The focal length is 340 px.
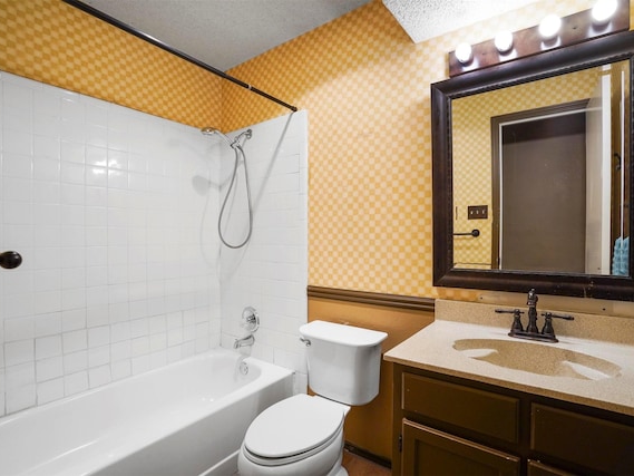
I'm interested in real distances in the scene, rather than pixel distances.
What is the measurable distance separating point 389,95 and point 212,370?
215 centimetres

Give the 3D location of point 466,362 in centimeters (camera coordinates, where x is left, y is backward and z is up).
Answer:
(-50, -113, -42)

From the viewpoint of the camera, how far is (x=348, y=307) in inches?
78.0

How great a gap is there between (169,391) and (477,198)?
7.22 feet

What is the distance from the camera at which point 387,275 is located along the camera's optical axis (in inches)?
72.3

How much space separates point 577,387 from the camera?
0.93 m

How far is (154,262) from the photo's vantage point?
228 cm

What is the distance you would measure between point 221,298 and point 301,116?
1508 millimetres

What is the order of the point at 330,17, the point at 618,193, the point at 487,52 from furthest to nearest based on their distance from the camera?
1. the point at 330,17
2. the point at 487,52
3. the point at 618,193

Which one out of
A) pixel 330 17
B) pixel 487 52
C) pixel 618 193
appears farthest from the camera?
pixel 330 17

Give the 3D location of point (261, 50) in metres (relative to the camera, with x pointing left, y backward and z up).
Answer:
(0.39, -2.39, 1.32)

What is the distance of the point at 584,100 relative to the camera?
4.44ft

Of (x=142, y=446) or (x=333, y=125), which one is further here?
(x=333, y=125)

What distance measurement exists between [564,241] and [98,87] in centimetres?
259

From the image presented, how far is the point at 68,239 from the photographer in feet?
6.21

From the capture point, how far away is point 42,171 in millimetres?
1802

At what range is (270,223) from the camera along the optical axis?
233cm

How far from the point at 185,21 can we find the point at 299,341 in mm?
2107

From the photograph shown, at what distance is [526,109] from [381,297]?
3.65ft

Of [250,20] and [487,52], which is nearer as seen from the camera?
[487,52]

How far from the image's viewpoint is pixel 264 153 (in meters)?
2.37

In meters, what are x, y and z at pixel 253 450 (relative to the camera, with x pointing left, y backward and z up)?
(0.25, -1.33, -0.83)

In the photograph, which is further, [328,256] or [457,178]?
[328,256]
